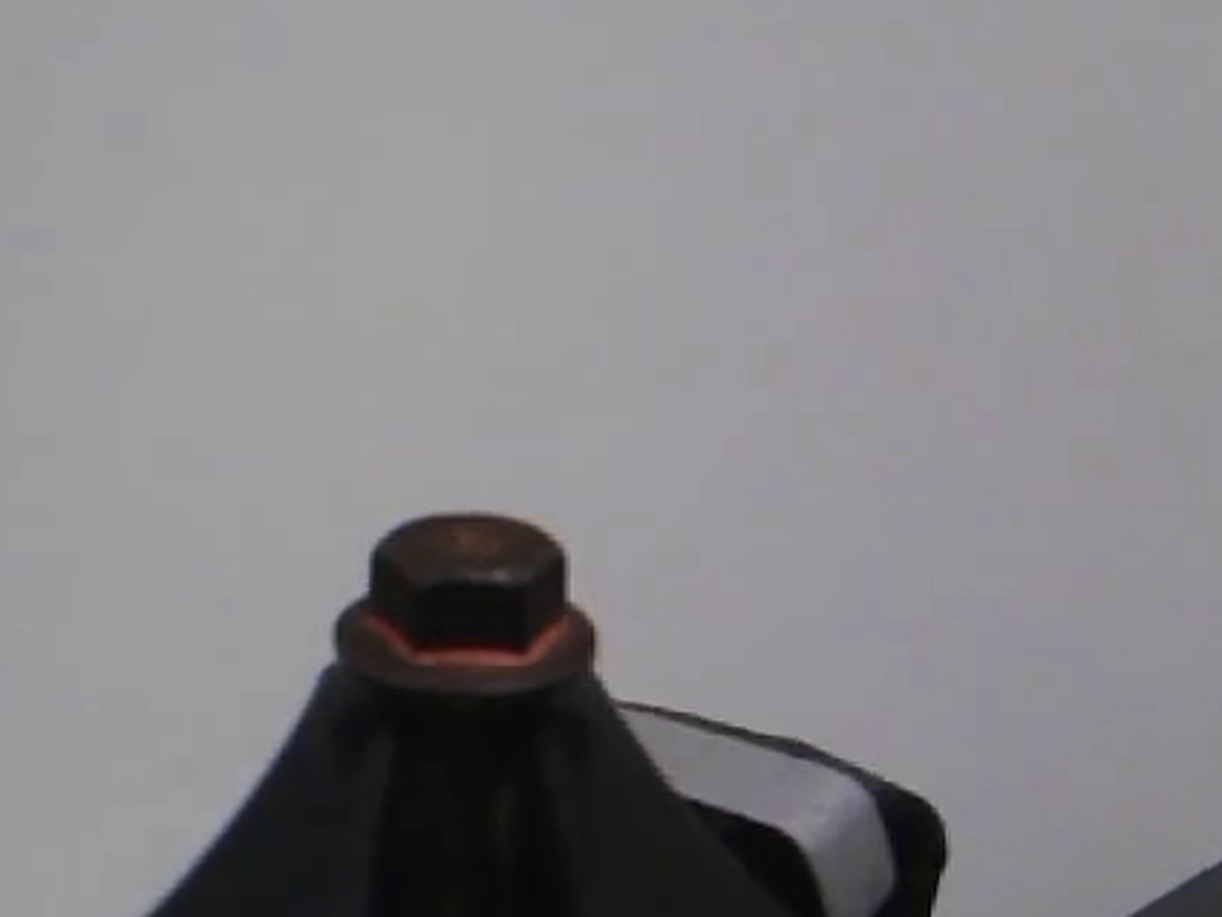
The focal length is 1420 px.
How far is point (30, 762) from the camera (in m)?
0.689
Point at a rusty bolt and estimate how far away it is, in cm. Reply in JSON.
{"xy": [465, 607], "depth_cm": 10.5}
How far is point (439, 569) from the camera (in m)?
0.106
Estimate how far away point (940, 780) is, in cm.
59.7
